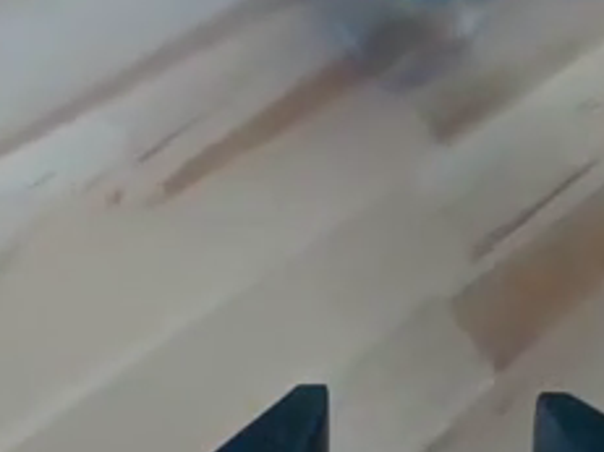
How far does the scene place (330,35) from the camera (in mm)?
388

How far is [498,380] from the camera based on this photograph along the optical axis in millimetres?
354

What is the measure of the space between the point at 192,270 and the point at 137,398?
5.4 centimetres

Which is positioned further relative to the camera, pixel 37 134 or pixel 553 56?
pixel 553 56

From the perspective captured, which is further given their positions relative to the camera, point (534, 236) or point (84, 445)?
point (534, 236)

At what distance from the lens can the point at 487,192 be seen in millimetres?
384

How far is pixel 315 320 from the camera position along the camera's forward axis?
34.1 cm

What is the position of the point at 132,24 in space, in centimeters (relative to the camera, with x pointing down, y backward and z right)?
(-8.2, -36.2, -6.9)

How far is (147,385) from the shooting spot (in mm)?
315

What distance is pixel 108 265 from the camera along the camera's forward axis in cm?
32.6

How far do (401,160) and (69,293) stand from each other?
0.498ft

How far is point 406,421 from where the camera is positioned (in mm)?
337

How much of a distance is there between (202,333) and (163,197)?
0.185 ft

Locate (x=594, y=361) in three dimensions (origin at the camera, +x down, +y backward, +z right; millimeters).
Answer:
(61, -370, 133)

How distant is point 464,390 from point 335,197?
9.8 centimetres

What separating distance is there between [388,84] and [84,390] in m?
0.188

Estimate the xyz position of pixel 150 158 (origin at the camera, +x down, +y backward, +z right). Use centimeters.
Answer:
(-2.6, -34.5, -5.9)

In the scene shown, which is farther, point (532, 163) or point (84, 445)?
point (532, 163)

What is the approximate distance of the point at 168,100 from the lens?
355mm

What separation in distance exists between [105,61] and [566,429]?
0.297 meters

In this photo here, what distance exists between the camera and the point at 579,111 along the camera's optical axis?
1.363 ft
